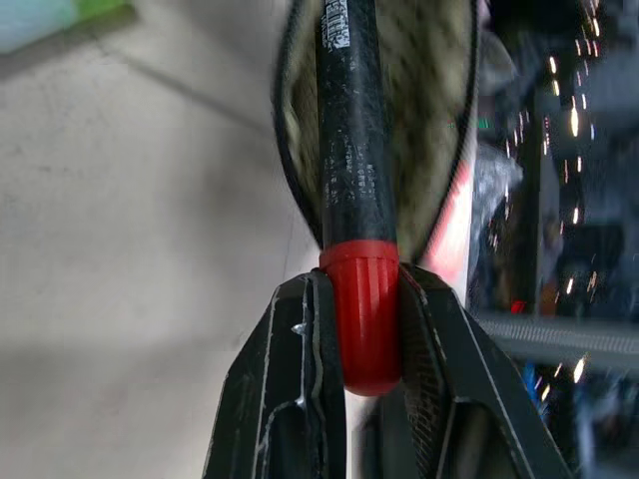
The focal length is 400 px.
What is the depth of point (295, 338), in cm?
6.8
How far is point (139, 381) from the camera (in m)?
0.16
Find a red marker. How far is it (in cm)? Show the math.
Location: (351, 150)
Edges: (323, 198), (393, 197)
Span in the image = sqrt((393 - 323)^2 + (198 - 197)^2) = 70 px
Real span ≈ 1.8 cm
Depth = focal length * real span / span in the image = 400 * 1.8 / 70 = 10.3 cm
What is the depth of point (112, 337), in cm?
15.4
